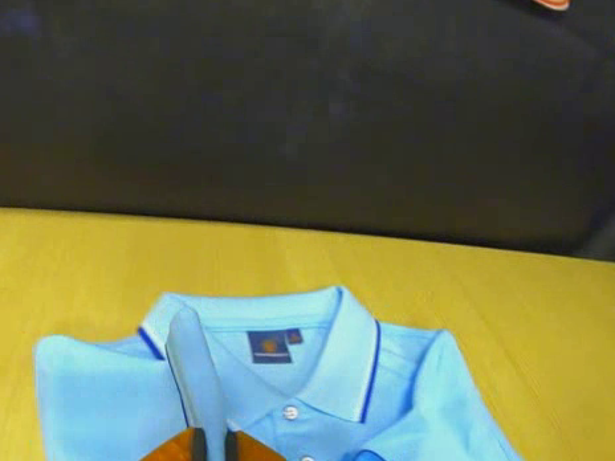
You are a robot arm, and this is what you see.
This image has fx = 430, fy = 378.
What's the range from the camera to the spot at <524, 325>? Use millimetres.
360 mm

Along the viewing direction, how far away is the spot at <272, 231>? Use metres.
0.407 m

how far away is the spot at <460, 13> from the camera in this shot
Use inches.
11.7 in

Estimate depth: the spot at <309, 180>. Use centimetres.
37.8 cm

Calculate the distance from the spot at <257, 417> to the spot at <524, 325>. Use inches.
11.0 in

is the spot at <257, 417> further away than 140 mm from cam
yep

